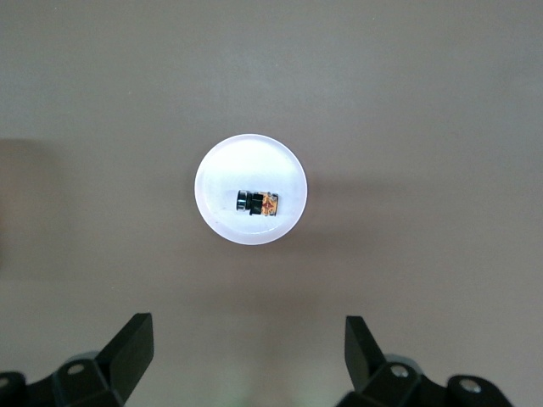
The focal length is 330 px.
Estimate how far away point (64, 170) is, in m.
0.557
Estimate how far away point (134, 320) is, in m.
0.141
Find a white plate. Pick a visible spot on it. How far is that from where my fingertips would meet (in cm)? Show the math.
Where the fingertips would meet: at (252, 324), depth ≈ 16.4 cm
White plate: at (253, 163), depth ≈ 53.6 cm
Ahead = object depth − fingertip depth = 53.6 − 16.4 = 37.2 cm
Right of the fingertips ≈ -2.2 cm
Down from the fingertips ≈ -12.8 cm
Total distance = √(ahead² + right² + down²) = √(37.2² + (-2.2)² + (-12.8)²) = 39.4 cm
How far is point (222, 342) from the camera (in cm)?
62.5
